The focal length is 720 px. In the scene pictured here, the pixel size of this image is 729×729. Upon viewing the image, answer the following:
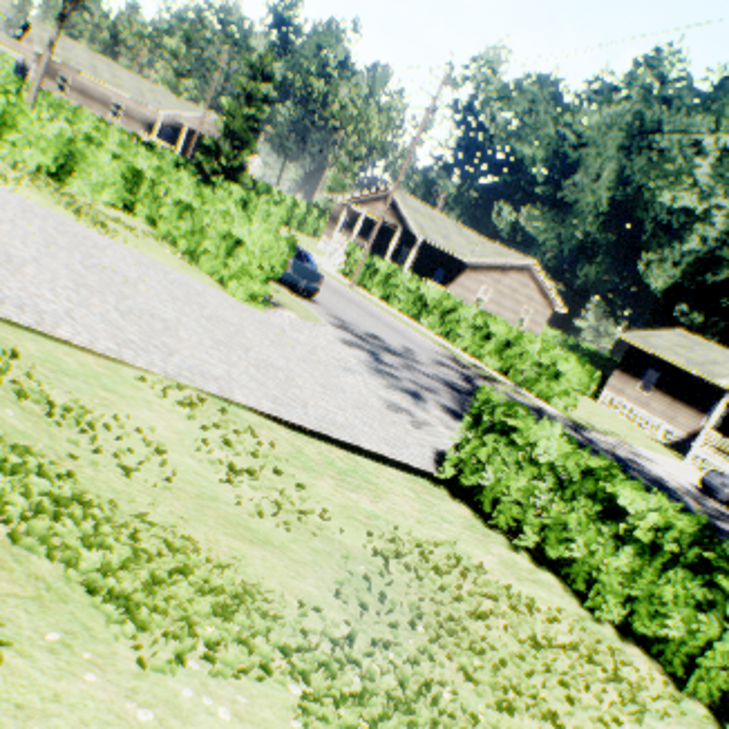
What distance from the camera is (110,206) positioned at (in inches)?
1072

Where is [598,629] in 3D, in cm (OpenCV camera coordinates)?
(313, 356, 911)

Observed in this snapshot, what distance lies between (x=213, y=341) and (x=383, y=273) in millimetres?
31708

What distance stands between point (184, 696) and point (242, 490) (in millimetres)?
3573

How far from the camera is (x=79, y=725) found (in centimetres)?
310

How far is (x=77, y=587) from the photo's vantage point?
4084 mm

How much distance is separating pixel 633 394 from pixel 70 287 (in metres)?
41.1

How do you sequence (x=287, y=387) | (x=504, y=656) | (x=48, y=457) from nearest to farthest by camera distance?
1. (x=48, y=457)
2. (x=504, y=656)
3. (x=287, y=387)

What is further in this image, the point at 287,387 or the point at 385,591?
the point at 287,387

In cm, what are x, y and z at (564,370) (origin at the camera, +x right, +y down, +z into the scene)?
(877, 42, 3154)

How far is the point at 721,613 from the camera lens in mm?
8351

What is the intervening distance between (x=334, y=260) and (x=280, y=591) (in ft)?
164

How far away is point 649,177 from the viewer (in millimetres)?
74176

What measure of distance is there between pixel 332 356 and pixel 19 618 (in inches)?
609

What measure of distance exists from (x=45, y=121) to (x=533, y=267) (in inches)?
1519

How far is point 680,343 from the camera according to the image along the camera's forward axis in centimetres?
4706

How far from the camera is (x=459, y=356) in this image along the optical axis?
33.6m

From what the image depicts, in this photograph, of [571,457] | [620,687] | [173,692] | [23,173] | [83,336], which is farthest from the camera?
[23,173]

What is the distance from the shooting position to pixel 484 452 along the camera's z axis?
11.7 metres

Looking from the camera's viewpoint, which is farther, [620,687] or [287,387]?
[287,387]

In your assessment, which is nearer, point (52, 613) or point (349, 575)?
point (52, 613)

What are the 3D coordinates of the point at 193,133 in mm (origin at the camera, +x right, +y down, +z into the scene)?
(-17451, -22969, 77893)

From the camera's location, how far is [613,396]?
46.9 metres
